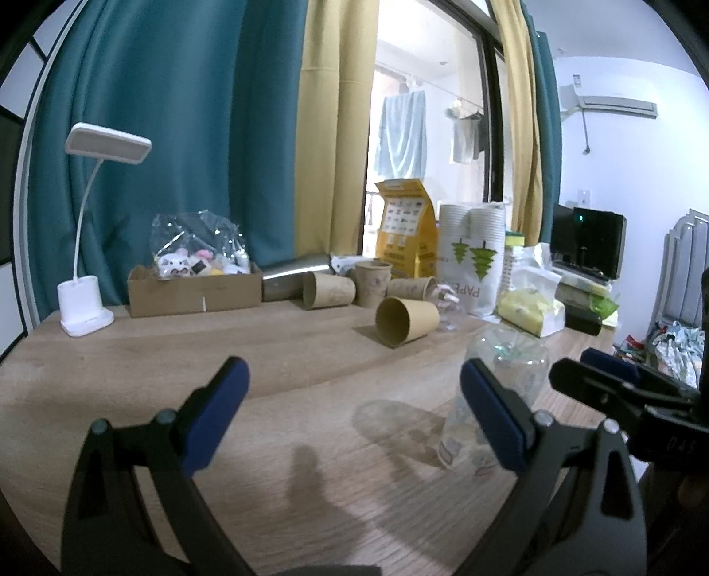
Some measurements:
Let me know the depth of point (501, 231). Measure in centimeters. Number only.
45.8
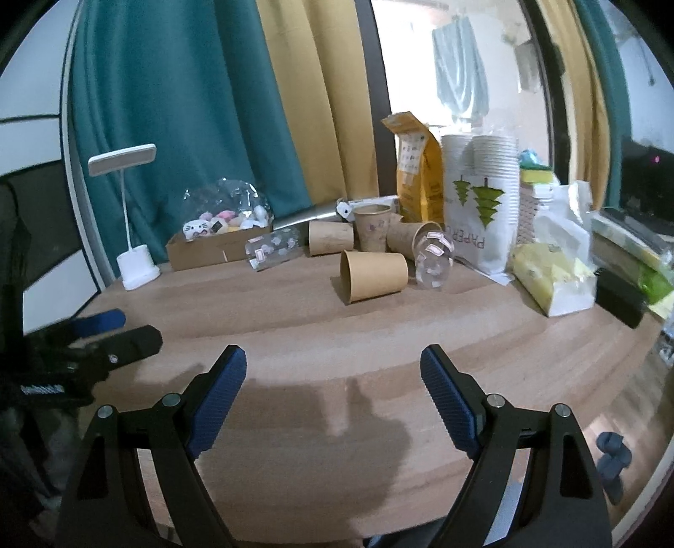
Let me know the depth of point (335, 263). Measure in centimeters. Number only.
47.6
